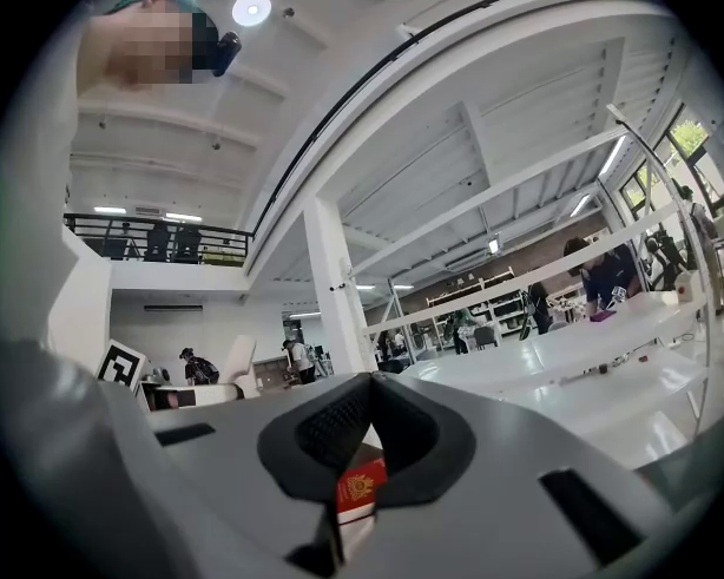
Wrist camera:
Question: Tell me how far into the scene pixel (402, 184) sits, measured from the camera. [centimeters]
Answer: About 187.1 cm from the camera.

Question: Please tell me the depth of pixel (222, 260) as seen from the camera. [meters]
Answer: About 3.257 m.

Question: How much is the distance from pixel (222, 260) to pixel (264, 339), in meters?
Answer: It's about 2.113 m.

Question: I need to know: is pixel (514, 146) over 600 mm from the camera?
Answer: Yes.

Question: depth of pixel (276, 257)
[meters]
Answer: Approximately 2.345 m.

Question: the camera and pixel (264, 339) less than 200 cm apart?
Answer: No.

